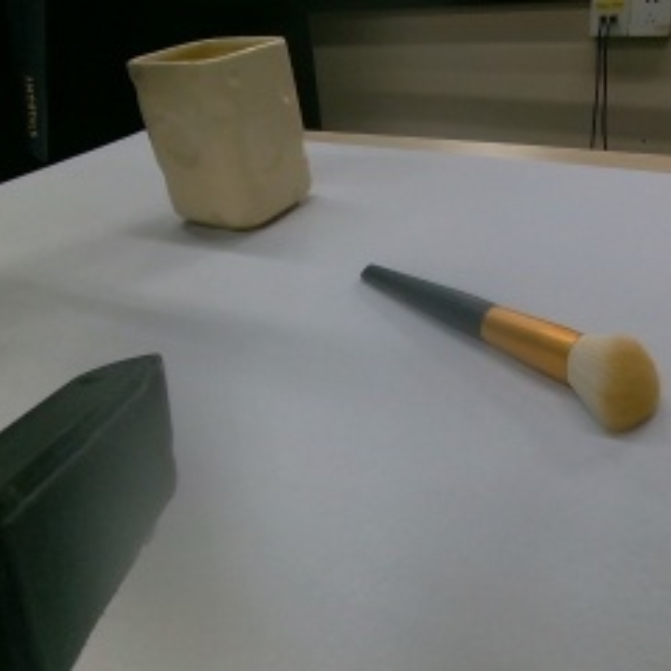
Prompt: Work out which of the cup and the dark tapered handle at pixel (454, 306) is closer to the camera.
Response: The dark tapered handle

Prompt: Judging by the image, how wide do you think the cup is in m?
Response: 0.096 m

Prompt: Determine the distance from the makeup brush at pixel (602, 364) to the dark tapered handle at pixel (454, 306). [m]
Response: 0.083 m

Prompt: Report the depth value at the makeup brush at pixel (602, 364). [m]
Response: 0.215 m

